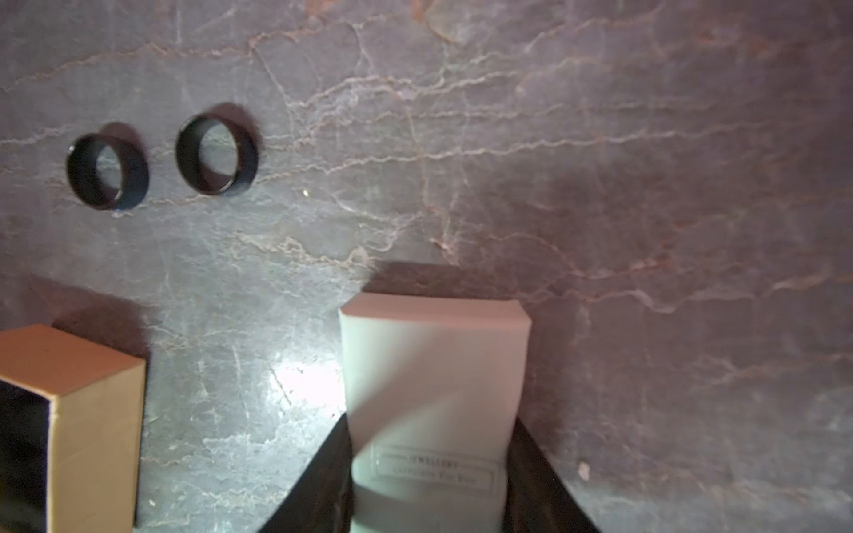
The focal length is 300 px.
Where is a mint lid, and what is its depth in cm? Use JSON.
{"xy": [433, 351], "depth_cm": 7.7}
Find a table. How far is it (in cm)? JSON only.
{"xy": [599, 184], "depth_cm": 8.5}
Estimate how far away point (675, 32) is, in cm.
7.8
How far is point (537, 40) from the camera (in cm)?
8.2
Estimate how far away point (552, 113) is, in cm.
8.4
